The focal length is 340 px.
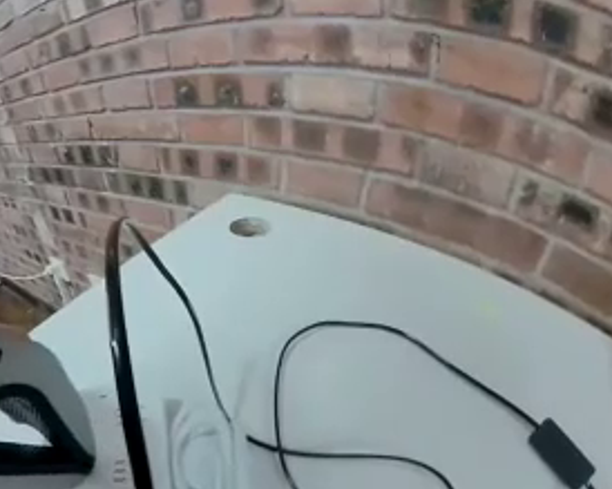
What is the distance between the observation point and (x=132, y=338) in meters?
0.278

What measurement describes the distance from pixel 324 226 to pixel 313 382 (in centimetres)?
27.0

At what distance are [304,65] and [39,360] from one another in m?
0.456

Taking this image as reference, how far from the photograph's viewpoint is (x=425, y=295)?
396mm

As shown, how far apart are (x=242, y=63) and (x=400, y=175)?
0.252m

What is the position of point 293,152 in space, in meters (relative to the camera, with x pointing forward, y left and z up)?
(0.515, 0.014, 0.129)

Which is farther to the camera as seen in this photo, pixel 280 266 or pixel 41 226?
pixel 41 226

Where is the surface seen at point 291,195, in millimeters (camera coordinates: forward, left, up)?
(547, 20, 74)

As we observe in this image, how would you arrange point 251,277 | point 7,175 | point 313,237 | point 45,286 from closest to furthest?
point 251,277 → point 313,237 → point 7,175 → point 45,286

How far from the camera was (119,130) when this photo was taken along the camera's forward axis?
1.997 feet

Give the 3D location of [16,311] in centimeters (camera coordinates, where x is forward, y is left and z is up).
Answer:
(124.8, 140.9, -24.9)

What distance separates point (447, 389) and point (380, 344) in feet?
0.228

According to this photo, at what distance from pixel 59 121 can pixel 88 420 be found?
0.783 m

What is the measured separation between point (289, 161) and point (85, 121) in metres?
0.453

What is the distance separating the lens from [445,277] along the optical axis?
0.433 meters

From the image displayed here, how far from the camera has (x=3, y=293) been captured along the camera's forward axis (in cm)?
134.6

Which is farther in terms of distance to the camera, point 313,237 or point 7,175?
point 7,175

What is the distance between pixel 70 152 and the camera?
688mm

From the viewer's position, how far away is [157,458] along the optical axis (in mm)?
158

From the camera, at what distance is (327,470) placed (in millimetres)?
204

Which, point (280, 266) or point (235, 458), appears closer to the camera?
point (235, 458)

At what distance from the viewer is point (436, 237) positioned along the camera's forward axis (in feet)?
1.589

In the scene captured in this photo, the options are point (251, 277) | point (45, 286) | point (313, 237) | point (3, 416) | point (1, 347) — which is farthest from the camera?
point (45, 286)
